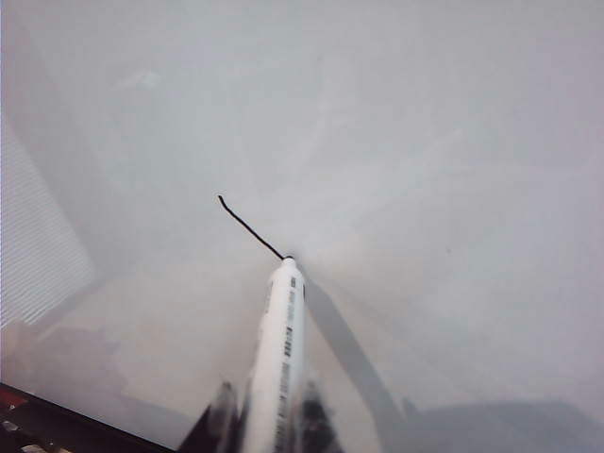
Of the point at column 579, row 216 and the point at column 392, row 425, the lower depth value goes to the point at column 579, row 216.
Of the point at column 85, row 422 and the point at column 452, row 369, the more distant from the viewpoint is the point at column 85, row 422.
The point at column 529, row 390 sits 0.16 meters from the camera.
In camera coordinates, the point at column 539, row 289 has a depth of 0.14 meters.
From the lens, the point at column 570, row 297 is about 0.14 meters away.
